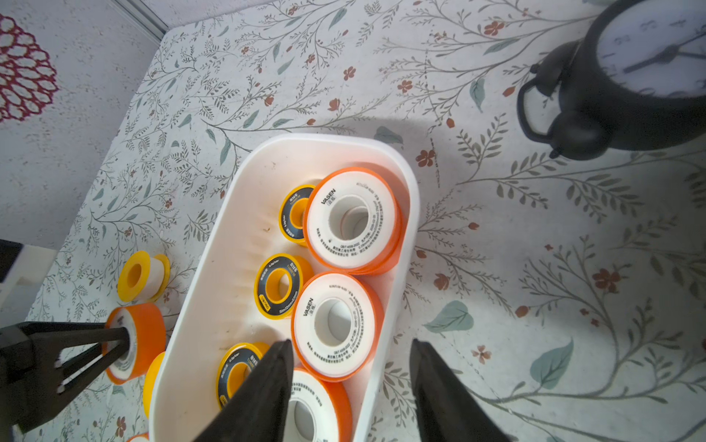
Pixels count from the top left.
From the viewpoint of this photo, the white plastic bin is 22.0 cm away.
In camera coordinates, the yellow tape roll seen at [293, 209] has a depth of 24.3 cm.
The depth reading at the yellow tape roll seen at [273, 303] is 22.0 cm.
